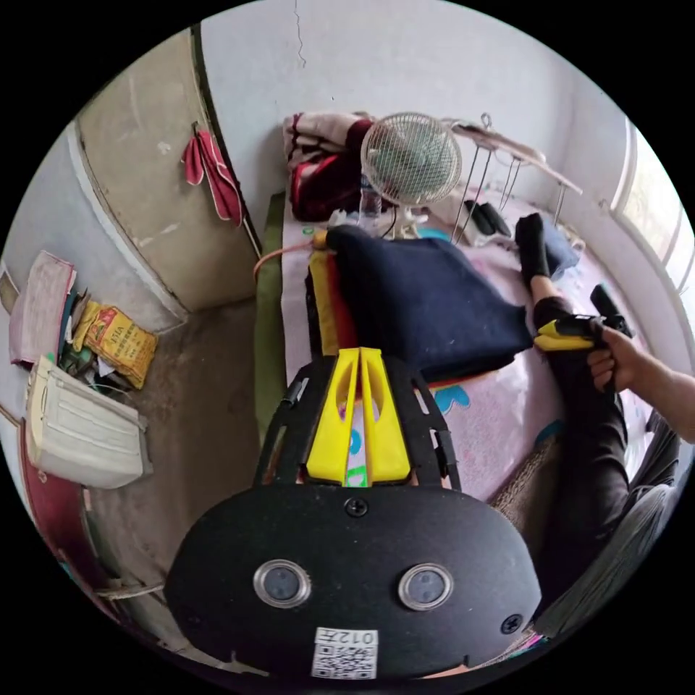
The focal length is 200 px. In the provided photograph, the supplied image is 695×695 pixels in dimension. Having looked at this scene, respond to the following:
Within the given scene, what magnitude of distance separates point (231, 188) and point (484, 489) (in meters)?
1.47

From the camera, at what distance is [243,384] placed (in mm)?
1244

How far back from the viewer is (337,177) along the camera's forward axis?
58.4 centimetres

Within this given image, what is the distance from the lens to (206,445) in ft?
3.44

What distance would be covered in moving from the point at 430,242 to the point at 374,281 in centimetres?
20.3

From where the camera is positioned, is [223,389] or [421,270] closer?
[421,270]

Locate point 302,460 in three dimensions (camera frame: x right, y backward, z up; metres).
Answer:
(-0.017, -0.065, -0.038)

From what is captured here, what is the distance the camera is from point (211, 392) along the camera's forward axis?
1219 mm

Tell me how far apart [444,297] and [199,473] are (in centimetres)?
157.5

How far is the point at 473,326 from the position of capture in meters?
0.27

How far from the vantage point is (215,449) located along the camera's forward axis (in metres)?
1.04

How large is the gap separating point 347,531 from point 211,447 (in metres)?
1.46

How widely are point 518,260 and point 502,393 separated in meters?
0.58

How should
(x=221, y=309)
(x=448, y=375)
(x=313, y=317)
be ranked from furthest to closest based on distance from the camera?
(x=221, y=309), (x=313, y=317), (x=448, y=375)

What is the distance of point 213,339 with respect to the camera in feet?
4.67

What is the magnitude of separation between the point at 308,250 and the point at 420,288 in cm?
40.8

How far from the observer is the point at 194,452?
101.9 centimetres

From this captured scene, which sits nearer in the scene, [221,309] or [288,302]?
[288,302]

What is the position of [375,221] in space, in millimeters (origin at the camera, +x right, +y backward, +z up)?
(86, -627, 460)

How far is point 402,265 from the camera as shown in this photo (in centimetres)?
30.6

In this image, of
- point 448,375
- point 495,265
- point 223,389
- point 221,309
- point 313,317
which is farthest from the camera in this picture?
point 221,309

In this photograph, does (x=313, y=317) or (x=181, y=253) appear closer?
(x=313, y=317)

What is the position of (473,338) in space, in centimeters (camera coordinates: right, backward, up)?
(17.4, -25.7, 1.9)
